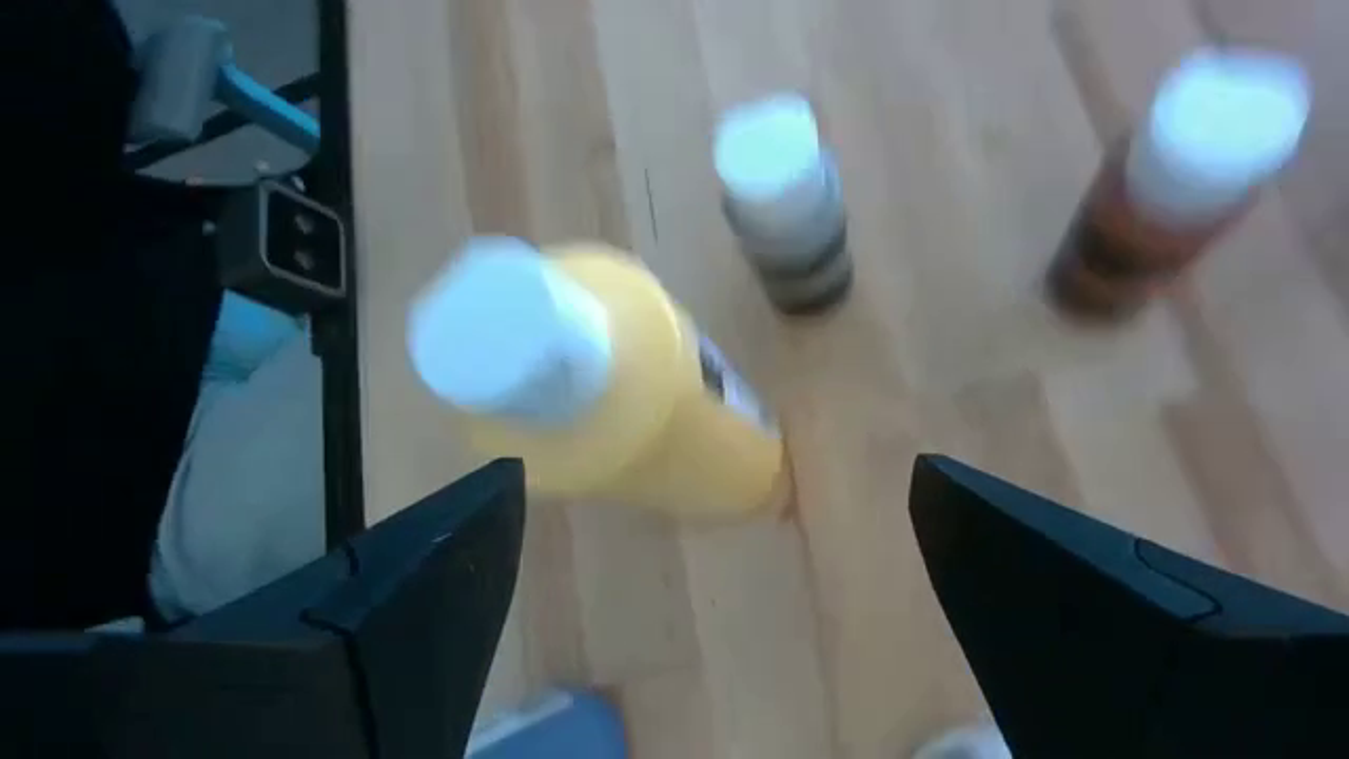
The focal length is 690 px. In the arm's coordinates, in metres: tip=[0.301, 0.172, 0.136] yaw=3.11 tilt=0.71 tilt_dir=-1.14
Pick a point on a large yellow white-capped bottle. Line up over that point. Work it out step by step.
Large yellow white-capped bottle: at (612, 401)
Going straight down, the gripper lands at: (848, 527)
Offset right in the picture ≈ -0.023 m
Offset up in the picture ≈ 0.016 m
Picture right, in the arm's axes = (cos(yaw), sin(yaw)) = (cos(3.11), sin(3.11)) = (-1.000, 0.032)
Picture up, in the arm's axes = (-sin(yaw), cos(yaw)) = (-0.032, -1.000)
Move = offset right × picture right + offset up × picture up = -0.023 × (-1.000, 0.032) + 0.016 × (-0.032, -1.000) = (0.022, -0.017) m
New position = tip + move = (0.301, 0.172) + (0.022, -0.017) = (0.323, 0.155) m
Length of the move = √(0.022² + (-0.017)²) = 0.028 m
Lined up before moving (within 0.02 m)? 0.028 ≥ 0.02, so no
